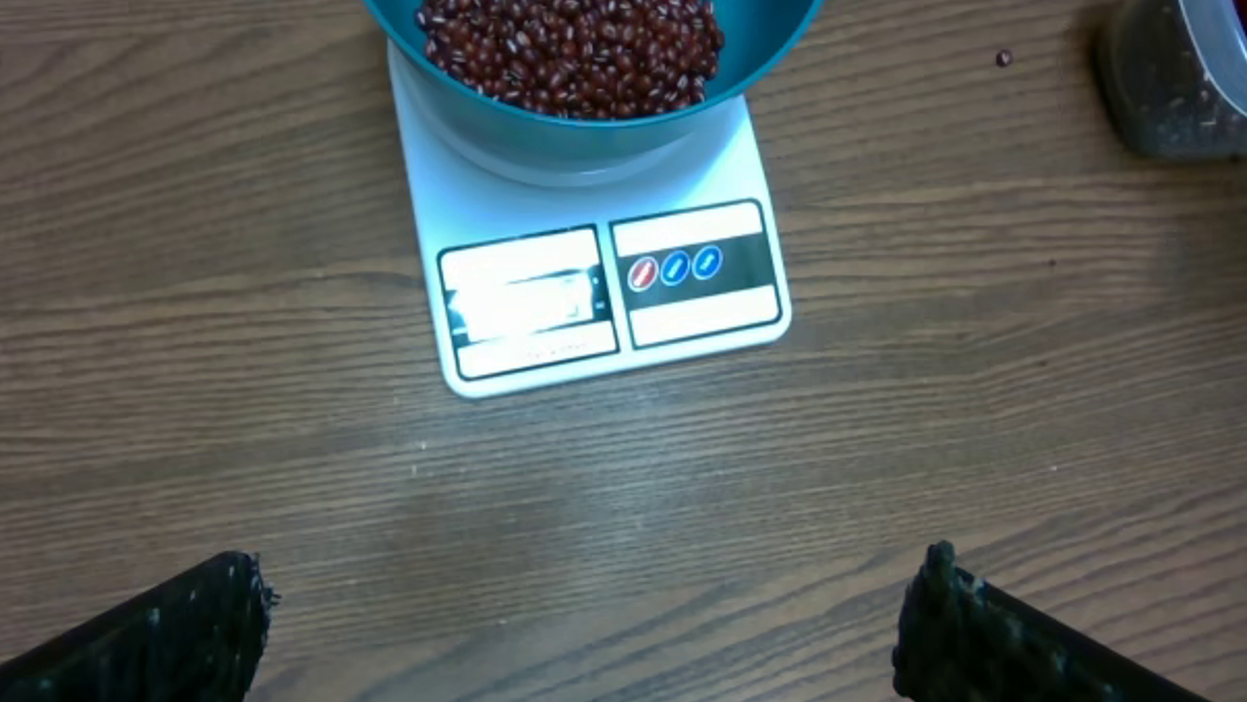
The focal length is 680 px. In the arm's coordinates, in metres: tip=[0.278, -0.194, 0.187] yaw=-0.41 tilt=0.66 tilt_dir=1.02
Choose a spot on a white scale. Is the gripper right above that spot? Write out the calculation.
White scale: pixel (425, 210)
Where the gripper would land: (542, 522)
Offset right in the image ≈ -0.052 m
Offset up in the image ≈ 0.128 m
Image right, in the arm's axes = (cos(yaw), sin(yaw)) = (cos(-0.41), sin(-0.41)) = (0.917, -0.399)
Image up, in the arm's axes = (-sin(yaw), cos(yaw)) = (0.399, 0.917)
Move = offset right * image right + offset up * image up = -0.052 * (0.917, -0.399) + 0.128 * (0.399, 0.917) = (0.003, 0.138) m
Target = tip + move = (0.278, -0.194) + (0.003, 0.138) = (0.281, -0.056) m
Distance to move = sqrt(0.003^2 + 0.138^2) = 0.138 m
Lined up (within 0.02 m)? 0.138 >= 0.02, so no
